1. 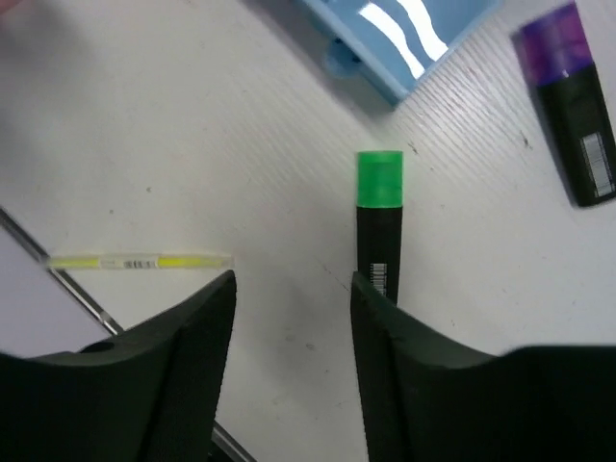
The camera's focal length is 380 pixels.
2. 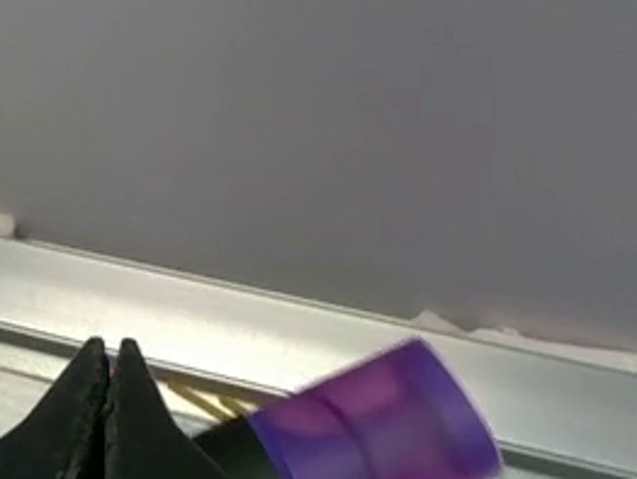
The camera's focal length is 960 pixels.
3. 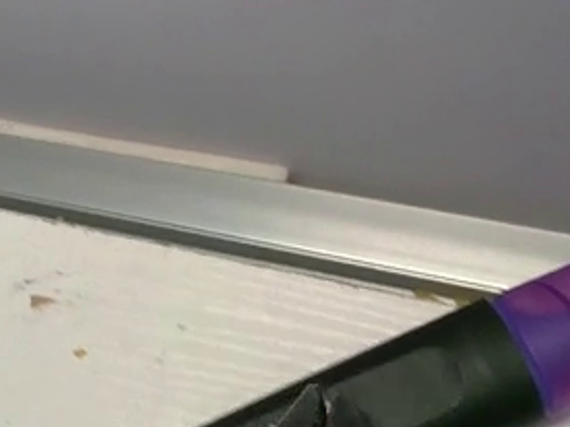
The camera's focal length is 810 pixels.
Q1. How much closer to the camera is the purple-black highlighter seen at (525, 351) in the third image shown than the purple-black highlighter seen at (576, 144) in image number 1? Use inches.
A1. 2.0 in

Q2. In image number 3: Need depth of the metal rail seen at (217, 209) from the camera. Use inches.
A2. 8.9 in

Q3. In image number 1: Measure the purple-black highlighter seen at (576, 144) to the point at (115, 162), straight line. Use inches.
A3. 11.1 in

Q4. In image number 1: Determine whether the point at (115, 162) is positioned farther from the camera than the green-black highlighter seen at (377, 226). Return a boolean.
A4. true

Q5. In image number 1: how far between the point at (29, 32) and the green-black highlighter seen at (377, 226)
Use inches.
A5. 10.3 in

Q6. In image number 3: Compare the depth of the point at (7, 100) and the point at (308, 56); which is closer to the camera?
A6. the point at (308, 56)

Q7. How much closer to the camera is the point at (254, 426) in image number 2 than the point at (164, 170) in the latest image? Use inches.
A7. 3.4 in

